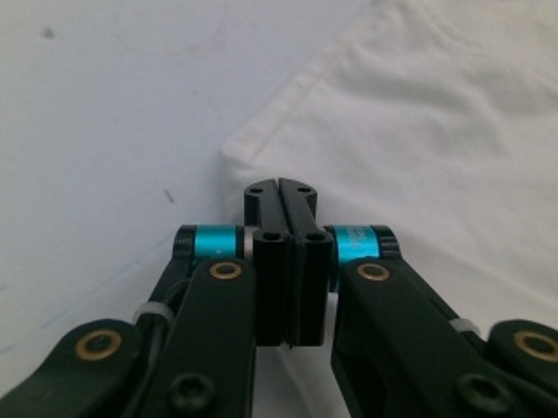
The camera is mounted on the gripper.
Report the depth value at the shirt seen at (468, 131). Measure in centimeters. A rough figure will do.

13 centimeters

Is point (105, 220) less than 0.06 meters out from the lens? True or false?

false

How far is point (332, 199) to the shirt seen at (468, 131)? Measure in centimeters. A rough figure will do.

5 centimeters

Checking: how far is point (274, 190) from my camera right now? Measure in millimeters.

100 millimeters

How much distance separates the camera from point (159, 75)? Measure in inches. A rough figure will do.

6 inches

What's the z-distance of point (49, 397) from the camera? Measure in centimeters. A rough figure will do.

5 centimeters

